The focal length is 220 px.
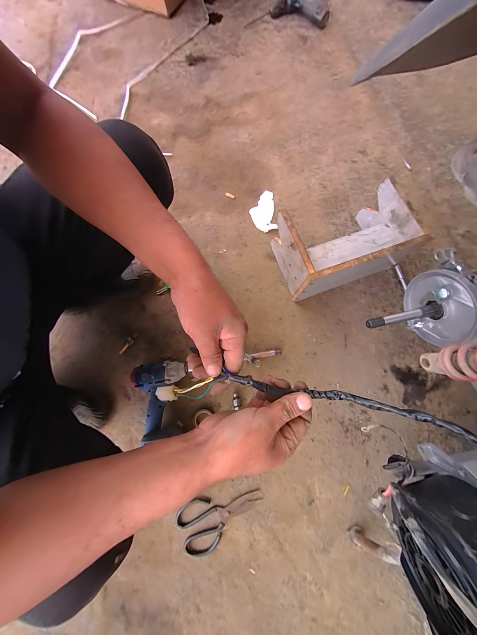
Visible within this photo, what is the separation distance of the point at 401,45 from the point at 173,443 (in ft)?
1.572

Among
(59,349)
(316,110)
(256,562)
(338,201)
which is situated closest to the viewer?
(256,562)

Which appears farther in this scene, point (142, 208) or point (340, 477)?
point (340, 477)

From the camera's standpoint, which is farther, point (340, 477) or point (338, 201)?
point (338, 201)

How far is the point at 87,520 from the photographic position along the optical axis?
18.9 cm

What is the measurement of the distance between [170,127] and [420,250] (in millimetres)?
904

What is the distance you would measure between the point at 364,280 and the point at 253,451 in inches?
23.88

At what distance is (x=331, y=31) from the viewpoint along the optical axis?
0.842 m

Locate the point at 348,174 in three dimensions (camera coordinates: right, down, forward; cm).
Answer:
(36.0, -46.9, 71.2)

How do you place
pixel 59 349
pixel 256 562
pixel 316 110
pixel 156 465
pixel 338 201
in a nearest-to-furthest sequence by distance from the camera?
pixel 156 465 < pixel 256 562 < pixel 59 349 < pixel 338 201 < pixel 316 110

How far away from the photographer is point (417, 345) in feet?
1.959

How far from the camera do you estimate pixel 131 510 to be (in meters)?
0.196

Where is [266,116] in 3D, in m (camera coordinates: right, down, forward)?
(0.099, -0.706, 0.759)

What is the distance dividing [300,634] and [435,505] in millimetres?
554

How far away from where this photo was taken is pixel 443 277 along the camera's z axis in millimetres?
359

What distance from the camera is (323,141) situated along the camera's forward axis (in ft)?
2.449

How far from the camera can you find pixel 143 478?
208mm

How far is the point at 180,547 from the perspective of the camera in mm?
509

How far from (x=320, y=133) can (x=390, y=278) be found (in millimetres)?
560

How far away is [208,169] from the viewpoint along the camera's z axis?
2.362ft

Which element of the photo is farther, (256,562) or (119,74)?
(119,74)

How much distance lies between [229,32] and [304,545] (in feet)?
5.585

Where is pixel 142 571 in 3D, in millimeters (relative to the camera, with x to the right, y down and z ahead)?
(-224, 592, 505)
